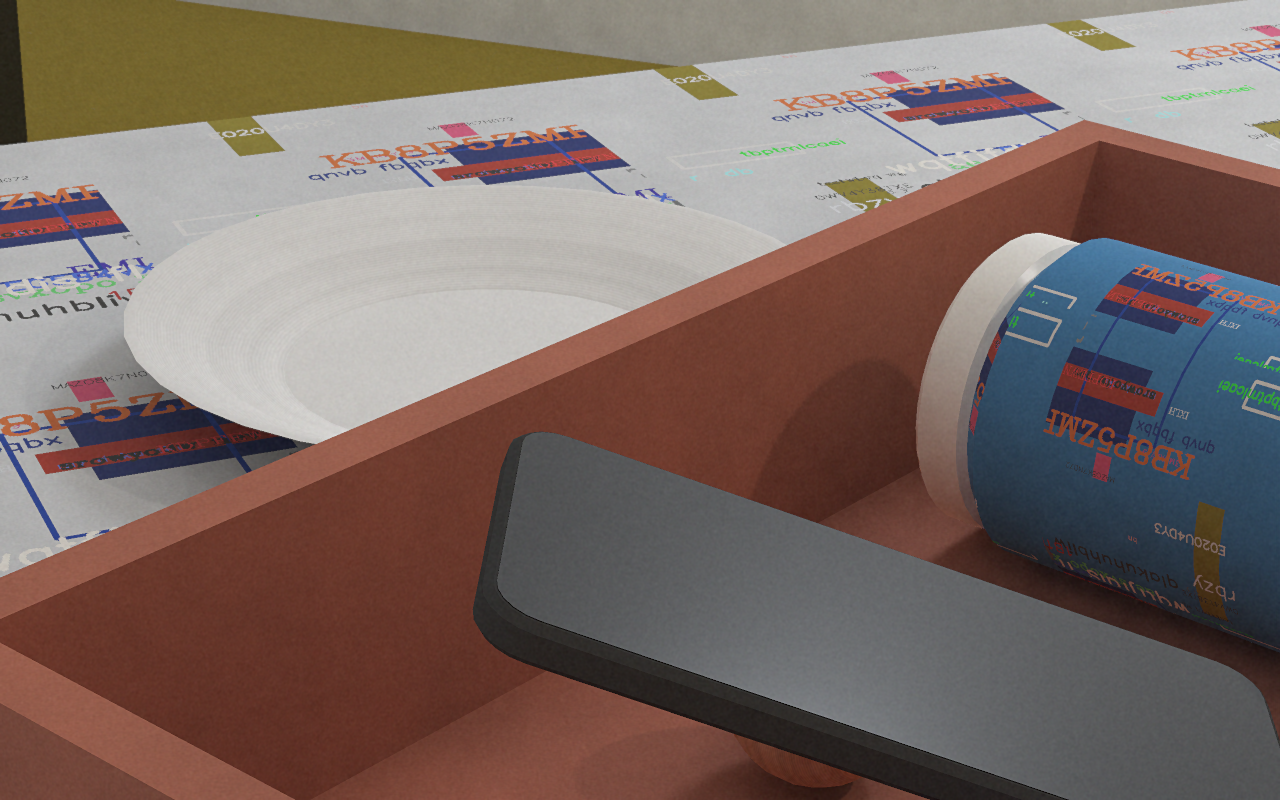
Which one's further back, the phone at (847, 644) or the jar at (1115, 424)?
I'd go with the jar.

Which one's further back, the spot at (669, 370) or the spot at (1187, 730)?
I'd go with the spot at (669, 370).

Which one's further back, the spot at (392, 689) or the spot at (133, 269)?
I'd go with the spot at (133, 269).

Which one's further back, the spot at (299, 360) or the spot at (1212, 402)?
I'd go with the spot at (299, 360).

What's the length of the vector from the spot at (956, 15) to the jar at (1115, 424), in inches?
Somewhere around 117.3 inches.

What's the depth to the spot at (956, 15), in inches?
About 139.0 inches.

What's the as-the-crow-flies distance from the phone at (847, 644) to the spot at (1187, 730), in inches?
It's about 2.6 inches.

